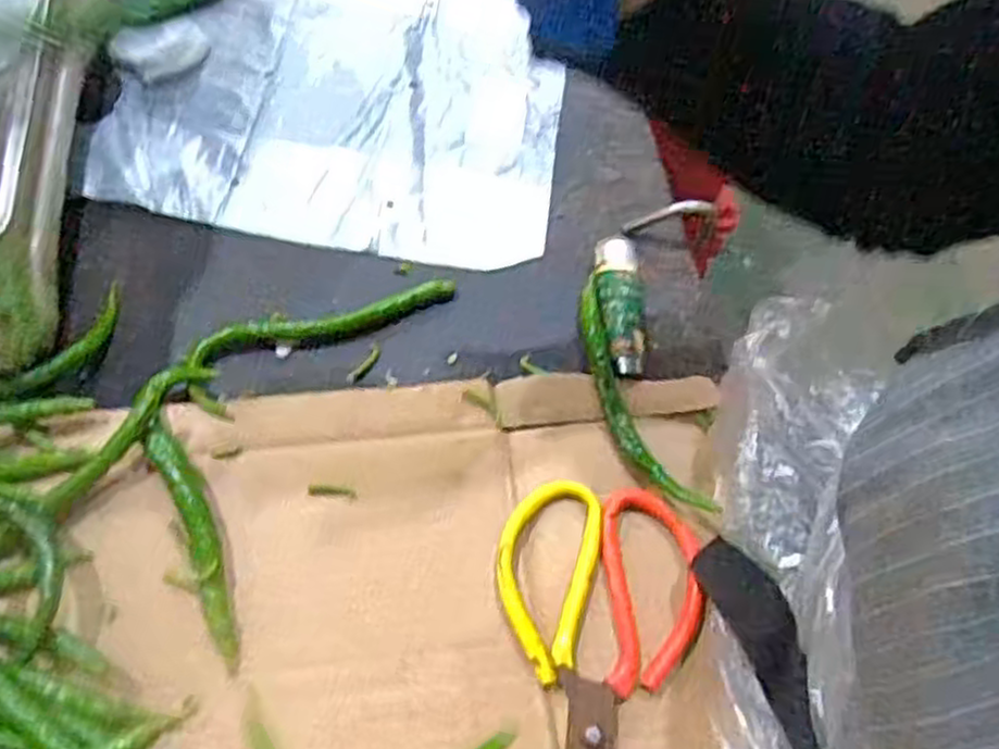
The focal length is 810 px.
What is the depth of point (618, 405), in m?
0.477
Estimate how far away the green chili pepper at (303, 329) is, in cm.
50.7
